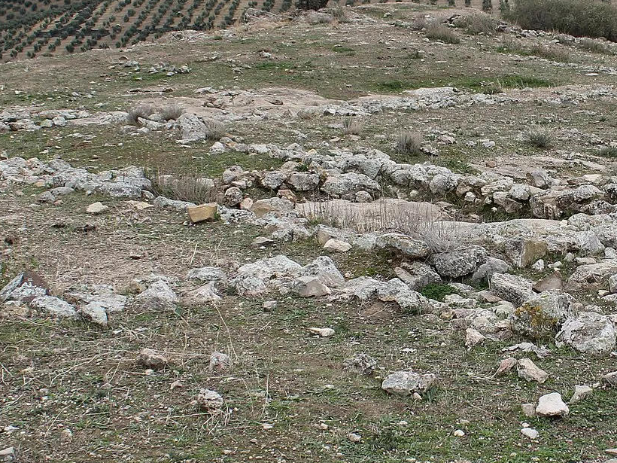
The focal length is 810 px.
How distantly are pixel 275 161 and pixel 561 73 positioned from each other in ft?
35.3

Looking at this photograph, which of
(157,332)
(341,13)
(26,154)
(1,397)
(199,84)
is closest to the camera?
(1,397)

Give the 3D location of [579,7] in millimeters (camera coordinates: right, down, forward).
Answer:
(10085, -8446, 29366)

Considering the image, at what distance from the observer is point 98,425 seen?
4.76 metres

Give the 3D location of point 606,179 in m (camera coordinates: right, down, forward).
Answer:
(4.05, -0.72, 10.60)

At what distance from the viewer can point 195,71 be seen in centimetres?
1847

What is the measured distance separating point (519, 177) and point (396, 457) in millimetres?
7068

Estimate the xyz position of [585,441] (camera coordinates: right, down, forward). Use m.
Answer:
(1.60, 1.23, 4.51)

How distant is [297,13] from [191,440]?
87.2 ft

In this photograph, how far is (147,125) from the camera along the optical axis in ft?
43.8

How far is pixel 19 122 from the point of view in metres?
13.7

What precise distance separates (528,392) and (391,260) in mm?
2678

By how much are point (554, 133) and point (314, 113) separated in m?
4.28

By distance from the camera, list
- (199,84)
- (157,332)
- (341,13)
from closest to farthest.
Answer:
(157,332)
(199,84)
(341,13)

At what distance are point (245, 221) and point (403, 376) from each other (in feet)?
11.9

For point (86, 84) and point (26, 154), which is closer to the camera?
point (26, 154)

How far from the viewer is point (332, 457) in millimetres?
4440

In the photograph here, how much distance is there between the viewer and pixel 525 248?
7.60 meters

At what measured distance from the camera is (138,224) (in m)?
8.35

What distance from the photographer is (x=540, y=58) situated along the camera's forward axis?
21.4 meters

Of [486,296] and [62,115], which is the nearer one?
[486,296]

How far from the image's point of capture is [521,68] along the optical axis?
770 inches

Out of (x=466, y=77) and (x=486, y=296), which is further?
(x=466, y=77)
